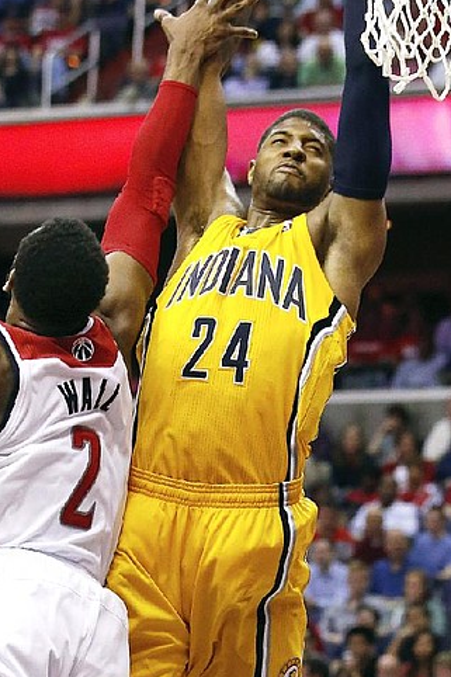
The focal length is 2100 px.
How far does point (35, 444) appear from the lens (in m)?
5.04

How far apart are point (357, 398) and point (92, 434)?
43.4 feet

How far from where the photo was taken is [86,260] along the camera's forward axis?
5041 millimetres

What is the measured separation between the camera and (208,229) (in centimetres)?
596

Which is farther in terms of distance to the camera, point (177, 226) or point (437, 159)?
point (437, 159)

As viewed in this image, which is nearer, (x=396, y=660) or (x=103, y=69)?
(x=396, y=660)

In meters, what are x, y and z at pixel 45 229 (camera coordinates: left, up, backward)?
(0.43, 0.26, -5.08)

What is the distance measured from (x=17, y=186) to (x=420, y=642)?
8456 mm

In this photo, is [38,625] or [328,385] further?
[328,385]

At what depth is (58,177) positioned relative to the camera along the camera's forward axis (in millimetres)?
19987

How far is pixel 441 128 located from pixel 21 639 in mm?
14437

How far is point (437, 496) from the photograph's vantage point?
52.4ft

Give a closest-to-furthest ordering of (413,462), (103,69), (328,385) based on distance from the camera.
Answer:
1. (328,385)
2. (413,462)
3. (103,69)

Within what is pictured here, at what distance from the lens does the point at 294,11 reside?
19720 mm

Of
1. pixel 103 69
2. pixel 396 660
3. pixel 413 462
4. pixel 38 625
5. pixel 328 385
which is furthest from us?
pixel 103 69

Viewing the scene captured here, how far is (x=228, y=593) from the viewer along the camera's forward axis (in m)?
5.56

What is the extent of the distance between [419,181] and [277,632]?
1397 centimetres

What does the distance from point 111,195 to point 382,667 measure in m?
8.05

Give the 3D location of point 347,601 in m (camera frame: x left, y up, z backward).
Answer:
(-0.87, -1.87, -14.86)

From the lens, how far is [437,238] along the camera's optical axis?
903 inches

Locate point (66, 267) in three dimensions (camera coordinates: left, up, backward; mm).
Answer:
(379, 169, -5029)

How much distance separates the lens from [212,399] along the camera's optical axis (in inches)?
220

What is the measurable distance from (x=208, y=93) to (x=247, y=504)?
127 cm
